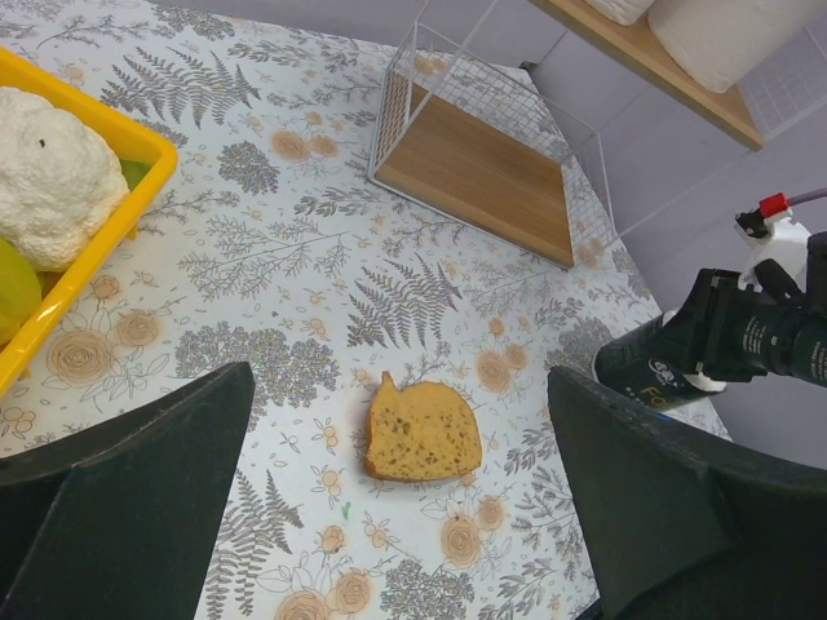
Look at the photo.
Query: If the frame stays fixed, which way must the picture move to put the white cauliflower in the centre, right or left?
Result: right
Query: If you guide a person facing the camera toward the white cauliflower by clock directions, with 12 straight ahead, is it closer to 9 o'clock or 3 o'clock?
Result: 3 o'clock
